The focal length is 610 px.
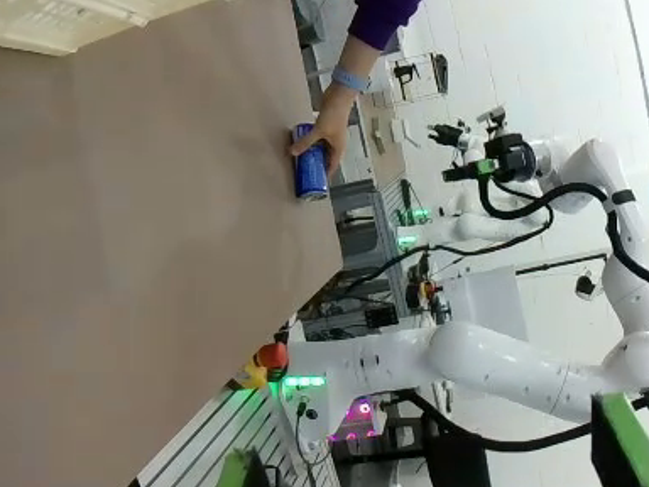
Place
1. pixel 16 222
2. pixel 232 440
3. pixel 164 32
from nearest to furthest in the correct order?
1. pixel 16 222
2. pixel 164 32
3. pixel 232 440

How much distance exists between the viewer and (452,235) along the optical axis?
3.240 metres

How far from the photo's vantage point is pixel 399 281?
3132 mm

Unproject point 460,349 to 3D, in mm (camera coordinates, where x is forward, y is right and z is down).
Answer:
(1030, 235, 184)

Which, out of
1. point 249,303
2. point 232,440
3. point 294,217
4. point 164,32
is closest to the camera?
point 164,32

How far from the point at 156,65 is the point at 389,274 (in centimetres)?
255.5

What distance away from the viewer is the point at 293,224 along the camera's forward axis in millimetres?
1049

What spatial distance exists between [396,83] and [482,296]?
1.308 m

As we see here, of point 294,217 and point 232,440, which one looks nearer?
point 232,440

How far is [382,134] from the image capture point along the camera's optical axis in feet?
10.989

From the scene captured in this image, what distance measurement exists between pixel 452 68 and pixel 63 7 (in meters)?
4.559

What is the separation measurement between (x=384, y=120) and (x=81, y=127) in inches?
121.62

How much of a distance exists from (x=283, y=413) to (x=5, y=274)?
80.0 centimetres

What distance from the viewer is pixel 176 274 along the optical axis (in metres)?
0.627

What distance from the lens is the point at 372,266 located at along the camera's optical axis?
128.88 inches

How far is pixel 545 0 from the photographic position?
4.227m

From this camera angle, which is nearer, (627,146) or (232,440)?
(232,440)

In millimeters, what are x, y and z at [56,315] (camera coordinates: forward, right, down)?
(433, -205, 52)

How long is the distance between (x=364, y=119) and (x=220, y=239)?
7.956ft

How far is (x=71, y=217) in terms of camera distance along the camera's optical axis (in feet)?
1.552

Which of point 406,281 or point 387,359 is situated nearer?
point 387,359

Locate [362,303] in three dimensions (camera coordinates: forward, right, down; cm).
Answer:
(351.4, 21.6, 34.7)

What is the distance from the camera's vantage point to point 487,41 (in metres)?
4.460
